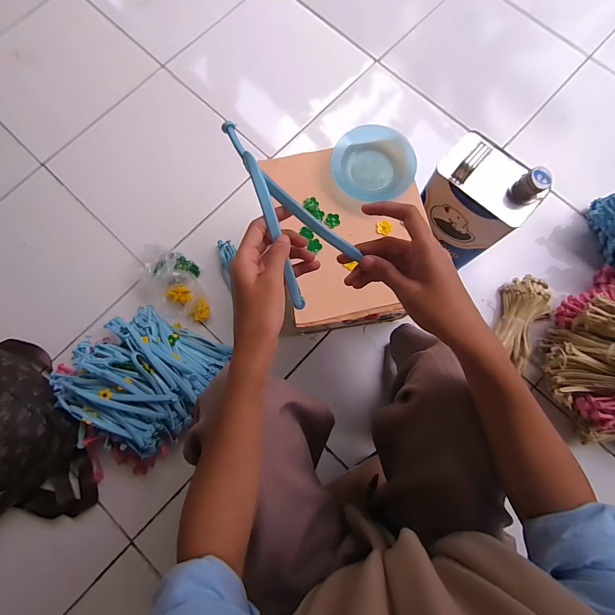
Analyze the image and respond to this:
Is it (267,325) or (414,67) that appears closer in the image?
(267,325)

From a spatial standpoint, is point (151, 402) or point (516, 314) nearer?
point (151, 402)

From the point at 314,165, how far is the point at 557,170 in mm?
902

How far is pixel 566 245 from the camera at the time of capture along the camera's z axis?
2.549 feet

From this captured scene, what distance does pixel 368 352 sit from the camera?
0.709 metres

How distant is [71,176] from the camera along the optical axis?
78.9 centimetres

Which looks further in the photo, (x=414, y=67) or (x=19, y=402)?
(x=414, y=67)

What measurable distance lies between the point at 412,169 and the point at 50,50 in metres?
1.072

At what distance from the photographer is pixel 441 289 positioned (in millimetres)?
252

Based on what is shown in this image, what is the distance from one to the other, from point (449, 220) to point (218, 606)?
24.32 inches

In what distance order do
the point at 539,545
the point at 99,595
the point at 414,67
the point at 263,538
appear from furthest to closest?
the point at 414,67 → the point at 99,595 → the point at 263,538 → the point at 539,545

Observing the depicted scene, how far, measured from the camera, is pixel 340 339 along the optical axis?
72.3 cm

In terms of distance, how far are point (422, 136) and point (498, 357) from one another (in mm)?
820

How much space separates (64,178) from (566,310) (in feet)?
3.757

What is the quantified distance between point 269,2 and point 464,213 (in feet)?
2.687

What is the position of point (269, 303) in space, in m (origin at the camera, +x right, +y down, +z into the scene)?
(-0.031, -0.003, 0.270)

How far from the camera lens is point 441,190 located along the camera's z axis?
57.0 cm

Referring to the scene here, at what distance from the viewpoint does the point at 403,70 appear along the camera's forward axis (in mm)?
1923

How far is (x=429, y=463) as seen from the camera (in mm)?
346

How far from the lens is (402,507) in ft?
1.334

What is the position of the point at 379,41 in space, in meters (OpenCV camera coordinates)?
(0.246, -0.908, 1.123)

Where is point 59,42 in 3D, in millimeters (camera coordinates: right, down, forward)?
(-685, -733, 909)

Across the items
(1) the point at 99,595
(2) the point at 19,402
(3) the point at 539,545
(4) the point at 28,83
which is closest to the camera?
(3) the point at 539,545
